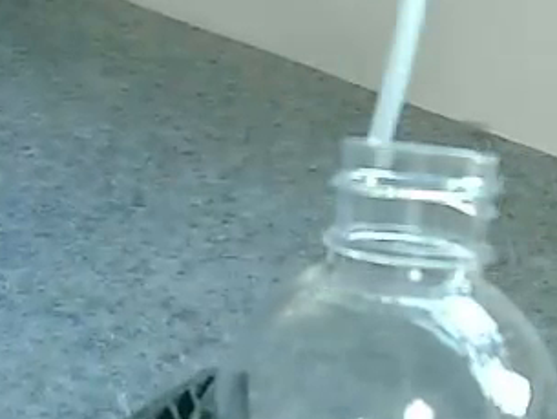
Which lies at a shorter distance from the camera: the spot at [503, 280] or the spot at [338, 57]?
spot at [503, 280]
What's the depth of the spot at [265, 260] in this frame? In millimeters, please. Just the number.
380
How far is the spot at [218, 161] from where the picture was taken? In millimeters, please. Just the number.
461
